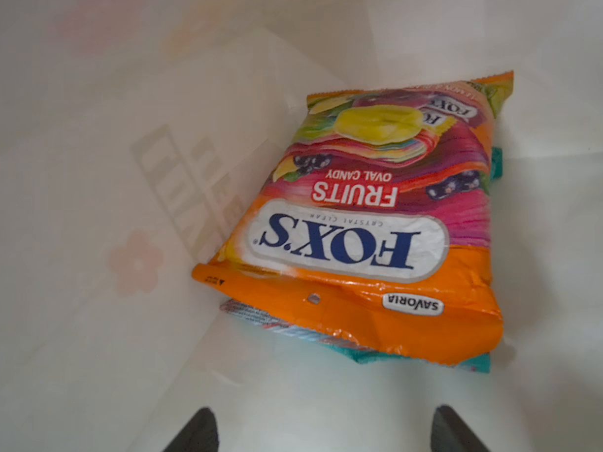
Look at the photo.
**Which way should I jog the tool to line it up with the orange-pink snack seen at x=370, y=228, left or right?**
right

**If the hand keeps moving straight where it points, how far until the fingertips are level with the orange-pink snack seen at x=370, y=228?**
8.8 cm

